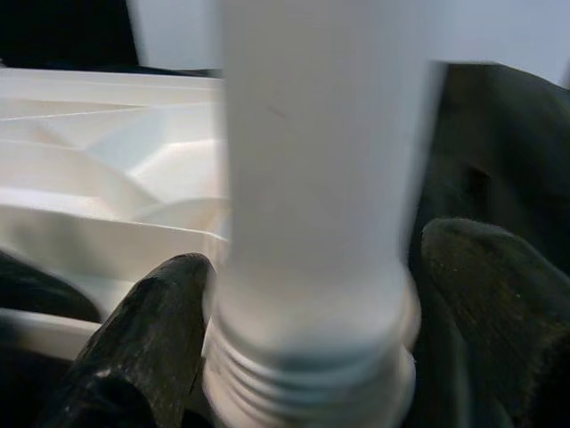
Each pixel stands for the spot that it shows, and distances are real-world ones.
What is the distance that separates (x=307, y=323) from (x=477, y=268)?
1.48 inches

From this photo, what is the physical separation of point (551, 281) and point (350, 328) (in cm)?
3.7

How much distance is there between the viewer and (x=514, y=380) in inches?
2.41

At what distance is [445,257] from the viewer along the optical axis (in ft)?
0.268

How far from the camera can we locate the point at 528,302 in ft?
0.208

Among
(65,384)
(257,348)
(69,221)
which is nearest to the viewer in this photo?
(65,384)

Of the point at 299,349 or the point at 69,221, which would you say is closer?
the point at 299,349

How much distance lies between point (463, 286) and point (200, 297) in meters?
0.059

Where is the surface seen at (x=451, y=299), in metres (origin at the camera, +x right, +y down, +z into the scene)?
(0.039, 0.021, 0.084)

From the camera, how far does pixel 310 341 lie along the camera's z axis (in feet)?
0.236

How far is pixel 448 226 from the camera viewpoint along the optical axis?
8.3 centimetres

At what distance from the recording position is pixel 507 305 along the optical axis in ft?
0.221

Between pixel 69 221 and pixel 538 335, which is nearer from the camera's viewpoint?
pixel 538 335

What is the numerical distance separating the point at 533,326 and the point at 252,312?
0.171 ft

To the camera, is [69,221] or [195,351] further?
[69,221]

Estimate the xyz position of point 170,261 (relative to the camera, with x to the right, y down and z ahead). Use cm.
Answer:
(-2.9, 1.3, 8.9)

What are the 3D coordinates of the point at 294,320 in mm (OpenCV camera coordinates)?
(2, 22, 73)

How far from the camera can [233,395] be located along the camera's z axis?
79mm

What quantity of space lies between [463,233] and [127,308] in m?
0.071

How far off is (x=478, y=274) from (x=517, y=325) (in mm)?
13

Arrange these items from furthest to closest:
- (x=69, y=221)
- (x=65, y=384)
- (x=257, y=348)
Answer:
(x=69, y=221) → (x=257, y=348) → (x=65, y=384)

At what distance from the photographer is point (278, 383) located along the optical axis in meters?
0.073

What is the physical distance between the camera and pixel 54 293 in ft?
0.412
